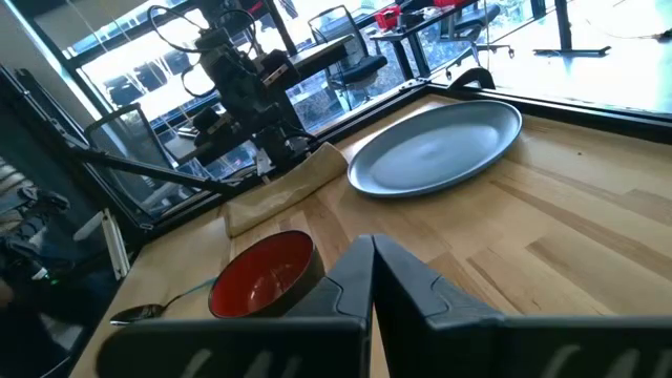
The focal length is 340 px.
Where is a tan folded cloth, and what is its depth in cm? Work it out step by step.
Pixel: (280, 188)
Endpoints: (226, 224), (342, 154)
Apparent size = √((342 − 226)² + (224 − 154)²) = 135 px
Physical size ≈ 24.5 cm
Depth = focal length × physical size / apparent size = 340 × 24.5 / 135 = 61.7 cm
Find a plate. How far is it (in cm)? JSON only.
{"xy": [436, 150], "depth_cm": 54.6}
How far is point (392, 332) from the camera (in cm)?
8.0
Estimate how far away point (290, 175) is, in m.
0.657
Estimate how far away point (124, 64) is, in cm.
304.9
